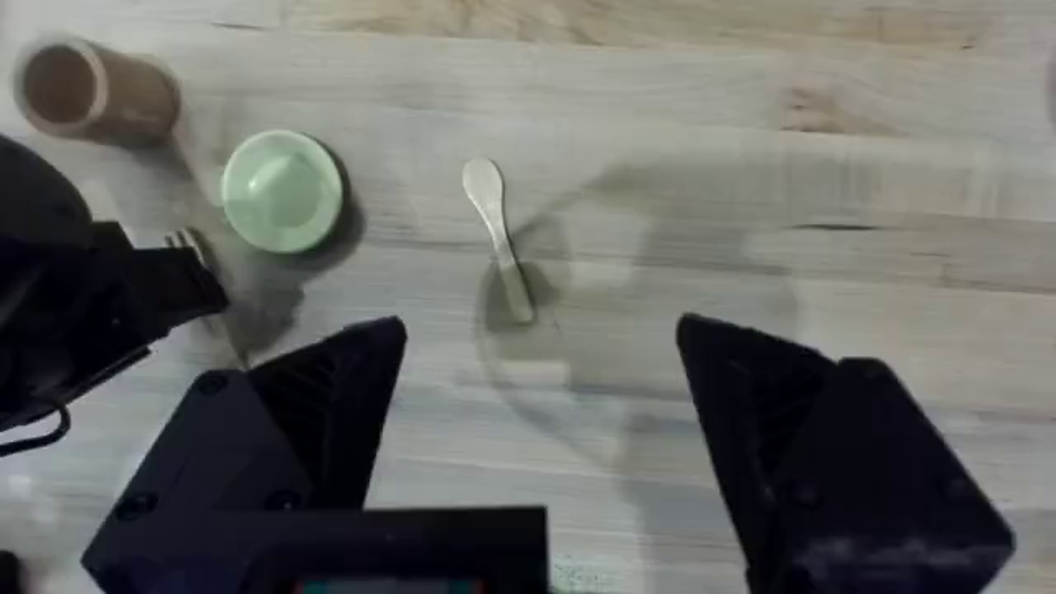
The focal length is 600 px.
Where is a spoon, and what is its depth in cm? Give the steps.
Location: (500, 236)
Opposite edges: (476, 158), (517, 320)
Size in the image = sqrt((517 - 476)**2 + (320 - 158)**2) = 167 px
Physical size ~ 10.9 cm
Depth = focal length * physical size / size in the image = 600 * 10.9 / 167 = 39.2 cm
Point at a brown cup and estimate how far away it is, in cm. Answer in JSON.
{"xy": [89, 91], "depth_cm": 37.9}
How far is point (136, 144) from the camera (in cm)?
39.4
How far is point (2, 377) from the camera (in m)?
0.225
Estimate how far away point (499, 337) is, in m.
0.405
